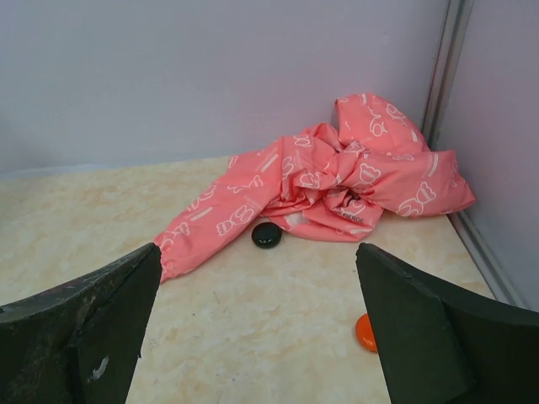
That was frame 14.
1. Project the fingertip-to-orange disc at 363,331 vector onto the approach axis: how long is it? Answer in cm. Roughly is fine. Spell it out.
six centimetres
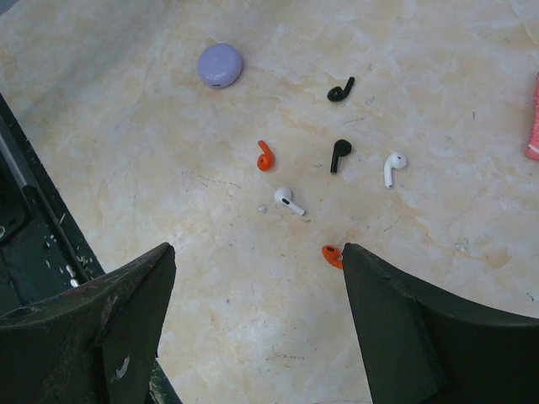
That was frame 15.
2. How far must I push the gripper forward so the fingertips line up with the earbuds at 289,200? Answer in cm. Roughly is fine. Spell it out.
eleven centimetres
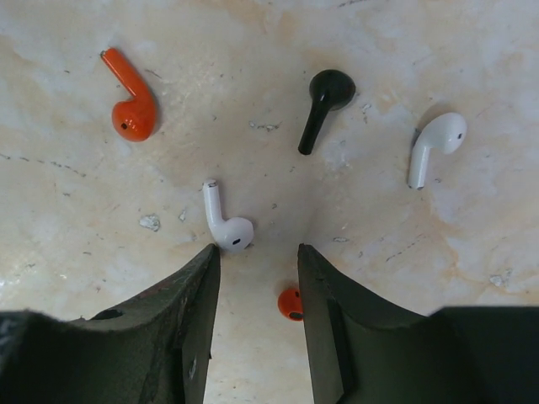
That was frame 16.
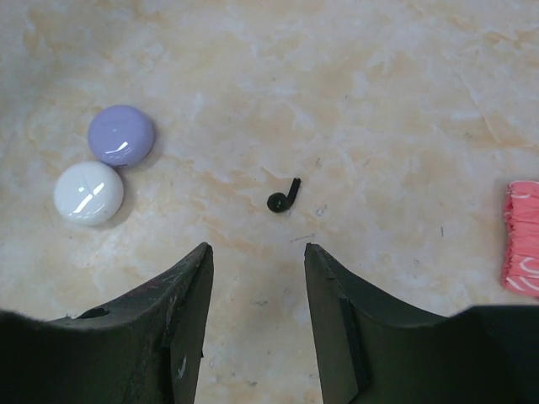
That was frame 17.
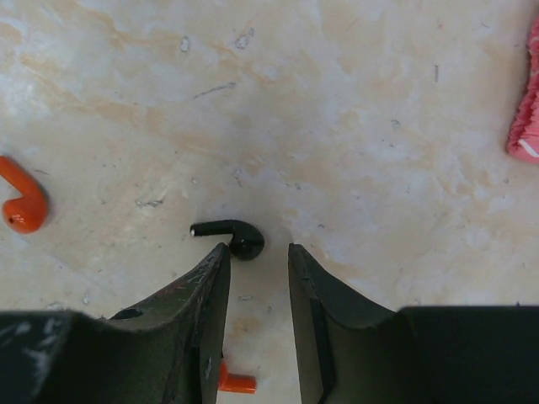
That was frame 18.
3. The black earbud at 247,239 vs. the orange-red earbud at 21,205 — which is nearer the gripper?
the black earbud
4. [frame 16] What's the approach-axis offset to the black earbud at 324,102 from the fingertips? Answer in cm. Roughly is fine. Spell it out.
two centimetres
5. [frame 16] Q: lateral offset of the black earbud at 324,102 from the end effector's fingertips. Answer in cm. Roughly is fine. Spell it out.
right two centimetres
